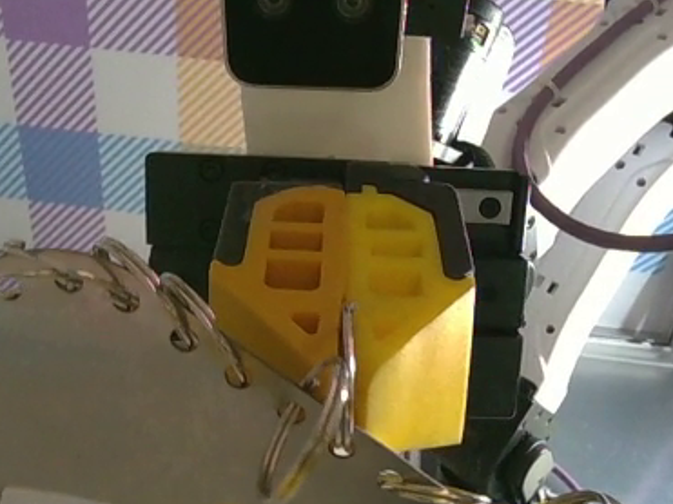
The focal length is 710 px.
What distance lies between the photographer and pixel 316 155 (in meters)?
0.19

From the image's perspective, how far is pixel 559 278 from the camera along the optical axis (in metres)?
0.43

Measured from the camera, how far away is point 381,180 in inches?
6.62

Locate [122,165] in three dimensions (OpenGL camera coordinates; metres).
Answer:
(-0.231, 0.092, -0.775)

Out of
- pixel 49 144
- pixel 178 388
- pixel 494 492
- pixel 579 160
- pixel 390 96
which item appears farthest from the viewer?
pixel 49 144

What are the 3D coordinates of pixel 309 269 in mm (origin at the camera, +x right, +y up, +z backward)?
(-5, -3, -134)

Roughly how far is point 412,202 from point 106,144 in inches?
26.42

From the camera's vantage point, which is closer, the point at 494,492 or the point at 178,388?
the point at 178,388

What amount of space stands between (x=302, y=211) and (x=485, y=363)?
68mm

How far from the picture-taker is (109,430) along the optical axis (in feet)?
0.39

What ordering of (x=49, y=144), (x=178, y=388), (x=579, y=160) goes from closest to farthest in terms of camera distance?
(x=178, y=388) < (x=579, y=160) < (x=49, y=144)

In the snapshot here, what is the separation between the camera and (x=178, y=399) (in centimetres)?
11.8

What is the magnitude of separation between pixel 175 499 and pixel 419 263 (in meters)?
0.06

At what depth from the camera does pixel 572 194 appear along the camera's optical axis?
36.1cm

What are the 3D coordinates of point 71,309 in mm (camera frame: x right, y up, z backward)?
(-44, -9, -118)

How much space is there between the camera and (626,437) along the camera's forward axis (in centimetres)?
63.4

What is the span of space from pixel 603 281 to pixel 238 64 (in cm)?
33.0

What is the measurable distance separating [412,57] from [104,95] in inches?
24.77

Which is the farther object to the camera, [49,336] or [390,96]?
[390,96]

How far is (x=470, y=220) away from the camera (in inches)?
7.52

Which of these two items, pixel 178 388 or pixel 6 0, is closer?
pixel 178 388

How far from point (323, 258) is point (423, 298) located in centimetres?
2.1

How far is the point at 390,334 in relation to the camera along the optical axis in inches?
4.61
